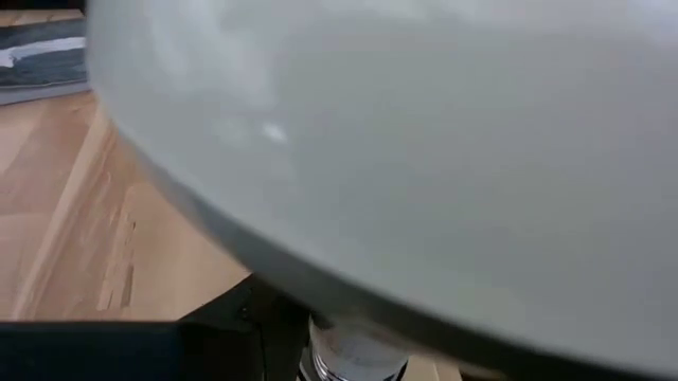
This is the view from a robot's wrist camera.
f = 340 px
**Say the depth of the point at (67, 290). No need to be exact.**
roughly 20 centimeters

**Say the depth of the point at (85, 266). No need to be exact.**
roughly 21 centimeters

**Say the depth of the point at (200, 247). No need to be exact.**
roughly 22 centimeters

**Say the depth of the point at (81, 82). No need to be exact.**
roughly 32 centimeters

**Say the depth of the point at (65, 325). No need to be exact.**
roughly 3 centimeters

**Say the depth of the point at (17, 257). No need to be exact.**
roughly 21 centimeters

